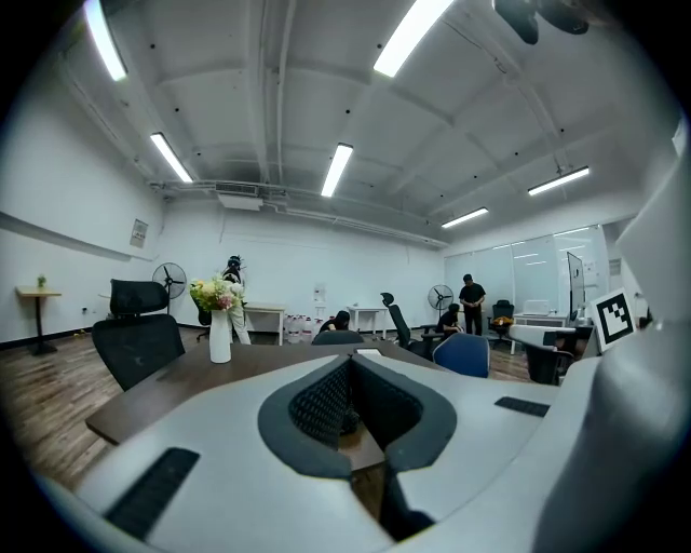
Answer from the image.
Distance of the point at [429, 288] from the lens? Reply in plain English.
I'd say 4.70 metres.
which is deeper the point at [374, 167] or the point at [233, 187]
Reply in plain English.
The point at [374, 167] is the farther one.
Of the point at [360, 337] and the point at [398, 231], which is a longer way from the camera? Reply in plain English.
The point at [398, 231] is further away.
